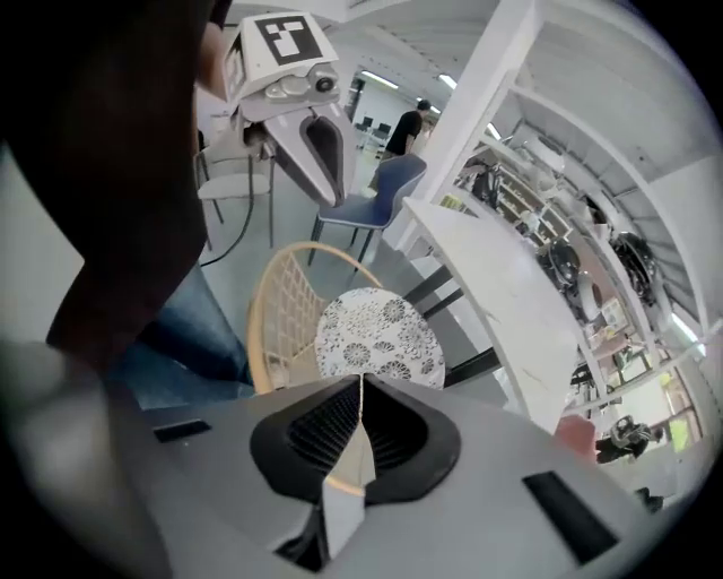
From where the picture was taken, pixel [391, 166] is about 90 cm away.
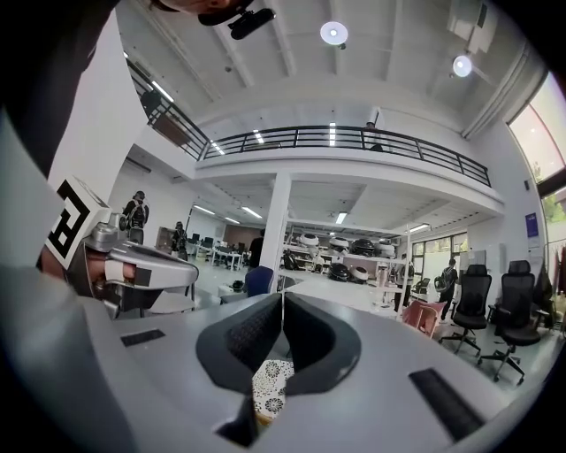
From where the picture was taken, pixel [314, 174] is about 194 cm away.
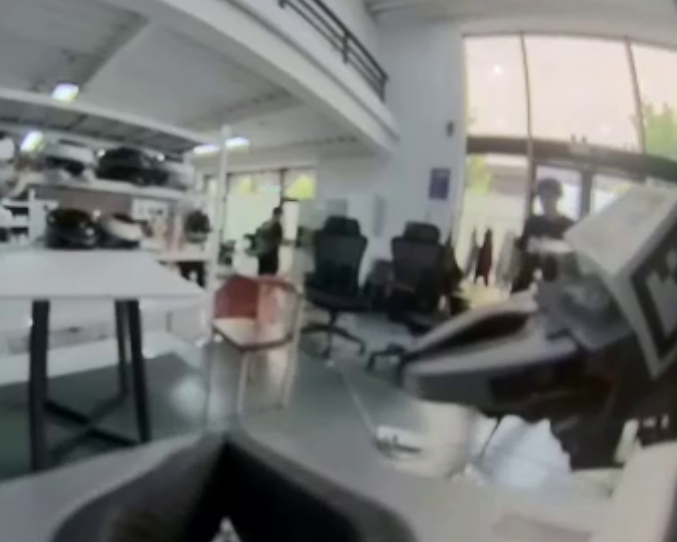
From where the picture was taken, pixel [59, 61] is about 162 cm away.
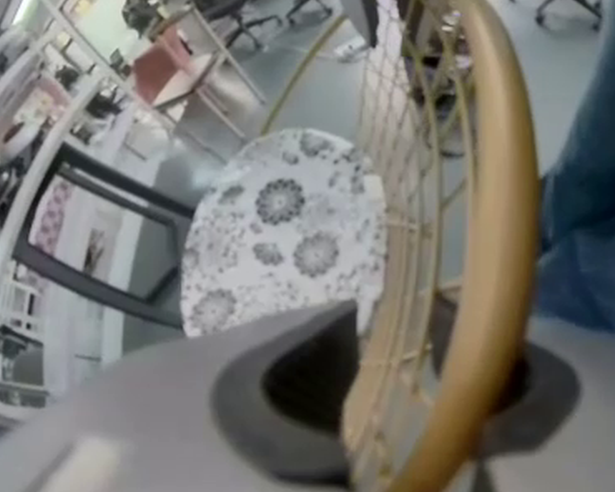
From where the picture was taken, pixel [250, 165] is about 45 cm away.
